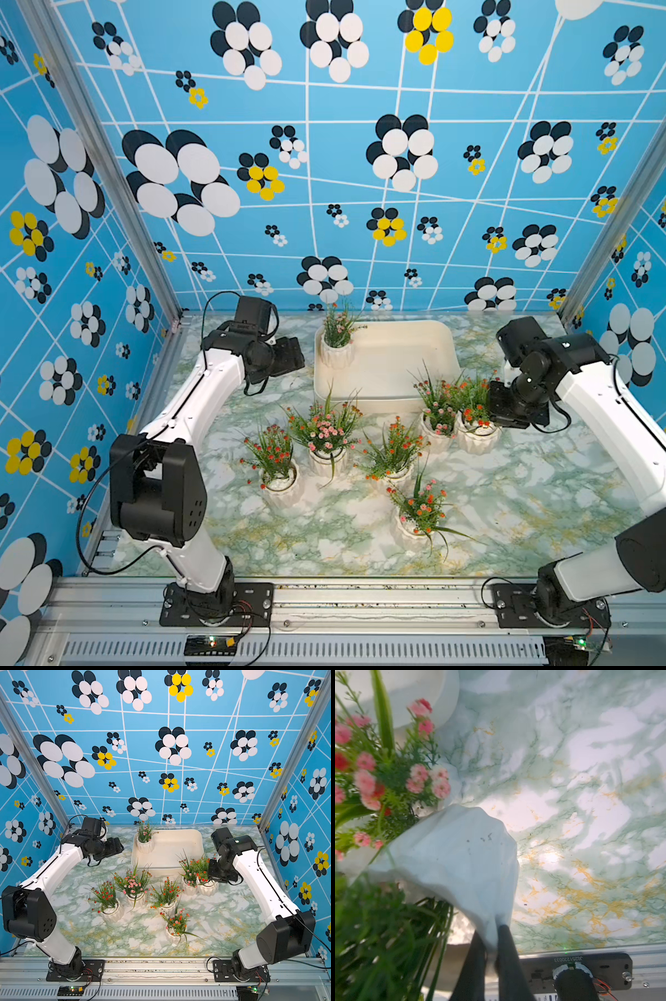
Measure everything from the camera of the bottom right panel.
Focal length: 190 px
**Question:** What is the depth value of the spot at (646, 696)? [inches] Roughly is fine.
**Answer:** 9

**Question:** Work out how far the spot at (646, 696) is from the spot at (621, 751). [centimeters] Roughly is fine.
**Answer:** 6

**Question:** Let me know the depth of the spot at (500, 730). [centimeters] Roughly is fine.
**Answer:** 23

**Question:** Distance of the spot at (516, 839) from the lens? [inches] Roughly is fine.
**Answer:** 11

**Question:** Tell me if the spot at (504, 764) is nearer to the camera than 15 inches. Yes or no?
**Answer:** yes

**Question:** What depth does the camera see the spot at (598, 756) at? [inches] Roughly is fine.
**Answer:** 10

